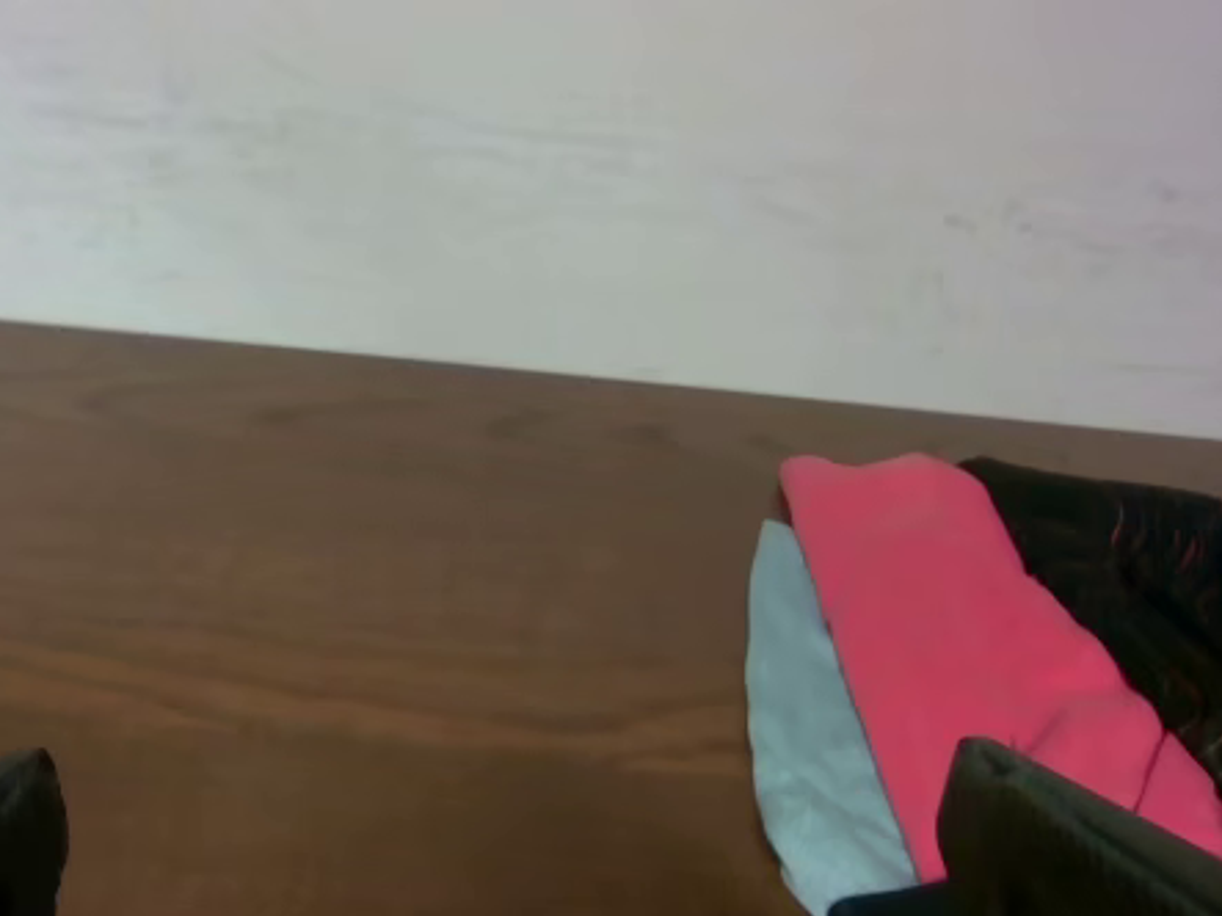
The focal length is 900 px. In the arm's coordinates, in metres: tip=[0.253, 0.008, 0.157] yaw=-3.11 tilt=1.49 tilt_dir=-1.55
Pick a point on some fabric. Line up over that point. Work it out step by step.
Fabric: at (972, 660)
Spot straight below the gripper: below the image
Error right in the image: about 0.205 m
Error up in the image: about 0.219 m
Image right, in the arm's axes = (cos(yaw), sin(yaw)) = (cos(-3.11), sin(-3.11)) = (-1.000, -0.032)
Image up, in the arm's axes = (-sin(yaw), cos(yaw)) = (0.032, -1.000)
Move = error right * image right + error up * image up = 0.205 * (-1.000, -0.032) + 0.219 * (0.032, -1.000) = (-0.198, -0.226) m
Goal = tip + move = (0.253, 0.008) + (-0.198, -0.226) = (0.055, -0.218) m
Distance to move = sqrt((-0.198)^2 + (-0.226)^2) = 0.300 m
Lined up to begin with (within 0.02 m)? 0.300 >= 0.02, so no
